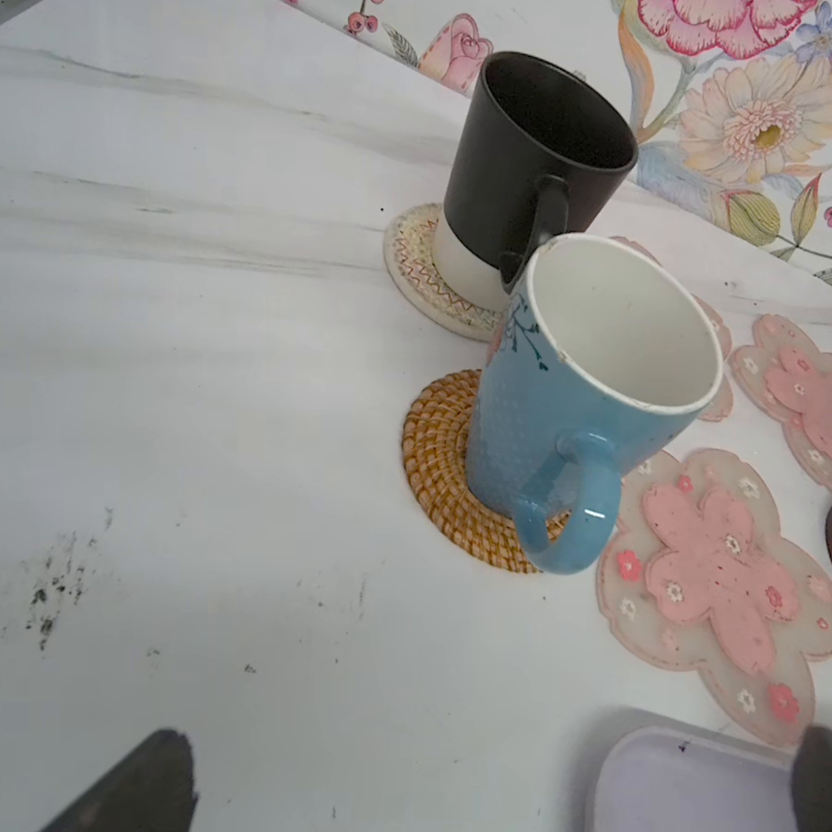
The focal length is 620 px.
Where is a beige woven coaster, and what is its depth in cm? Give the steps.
Location: (438, 419)
Edge pixels: (431, 384), (482, 559)
Size in pixels = sqrt((482 - 431)**2 + (559 - 384)**2) = 182 px
Real size ~ 8.7 cm
Depth = focal length * real size / size in pixels = 620 * 8.7 / 182 = 29.6 cm
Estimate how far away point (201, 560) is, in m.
0.228
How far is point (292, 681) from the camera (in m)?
0.218
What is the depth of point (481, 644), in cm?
25.3
